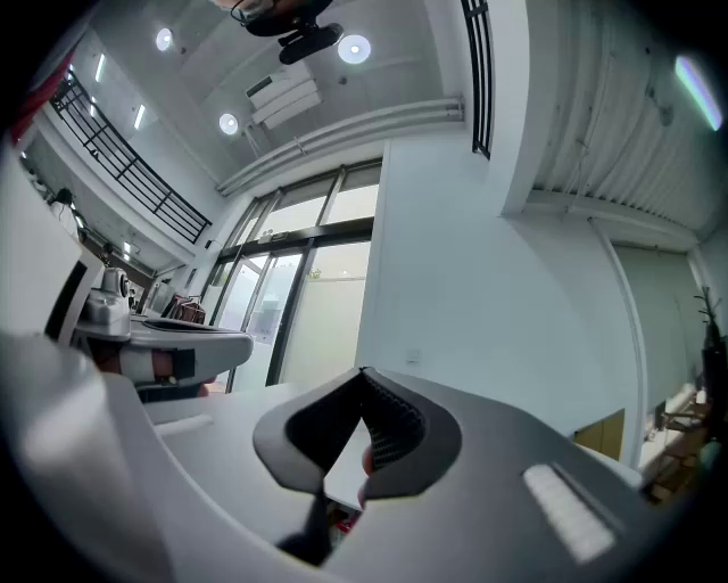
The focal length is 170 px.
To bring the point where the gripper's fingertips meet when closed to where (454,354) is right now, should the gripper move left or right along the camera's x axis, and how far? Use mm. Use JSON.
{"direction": "right", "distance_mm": 561}

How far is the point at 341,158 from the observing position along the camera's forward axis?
3.134m

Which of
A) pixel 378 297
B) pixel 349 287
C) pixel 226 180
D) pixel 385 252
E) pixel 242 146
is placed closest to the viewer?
pixel 378 297

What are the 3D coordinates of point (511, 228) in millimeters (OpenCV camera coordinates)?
(1249, -483, 1141)

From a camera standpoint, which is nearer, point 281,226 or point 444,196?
point 444,196

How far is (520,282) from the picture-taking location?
3.125ft

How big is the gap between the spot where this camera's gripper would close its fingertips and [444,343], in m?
1.056

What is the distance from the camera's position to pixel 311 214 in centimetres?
273.7

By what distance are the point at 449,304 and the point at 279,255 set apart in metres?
2.470

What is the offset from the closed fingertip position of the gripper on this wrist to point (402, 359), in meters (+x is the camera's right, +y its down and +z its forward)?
(0.254, 0.410, 0.912)

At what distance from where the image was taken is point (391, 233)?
59.37 inches

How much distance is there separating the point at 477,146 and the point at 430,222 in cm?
159.4

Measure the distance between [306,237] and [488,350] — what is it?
7.812ft

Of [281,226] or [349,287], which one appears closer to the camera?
[349,287]

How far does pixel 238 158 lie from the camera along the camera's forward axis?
3.637 metres

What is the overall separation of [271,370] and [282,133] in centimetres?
504.1

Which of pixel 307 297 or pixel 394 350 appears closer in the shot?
pixel 394 350

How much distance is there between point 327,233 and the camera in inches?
86.40

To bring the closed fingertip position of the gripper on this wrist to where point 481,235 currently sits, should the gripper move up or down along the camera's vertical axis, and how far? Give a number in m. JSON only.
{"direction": "up", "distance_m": 0.466}

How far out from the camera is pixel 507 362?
31.12 inches

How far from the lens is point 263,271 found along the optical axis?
2436 mm

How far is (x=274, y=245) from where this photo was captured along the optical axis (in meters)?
2.567

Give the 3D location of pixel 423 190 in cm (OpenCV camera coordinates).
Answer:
(65.4, -102.1, 165.4)

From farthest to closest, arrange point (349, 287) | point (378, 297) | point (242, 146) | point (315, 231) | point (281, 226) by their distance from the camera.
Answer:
point (242, 146) > point (281, 226) > point (315, 231) > point (349, 287) > point (378, 297)

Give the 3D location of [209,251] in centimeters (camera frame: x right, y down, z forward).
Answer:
(-366.3, -83.0, 327.4)

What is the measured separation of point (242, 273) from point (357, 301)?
8.014ft

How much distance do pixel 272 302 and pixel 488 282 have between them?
2.329 meters
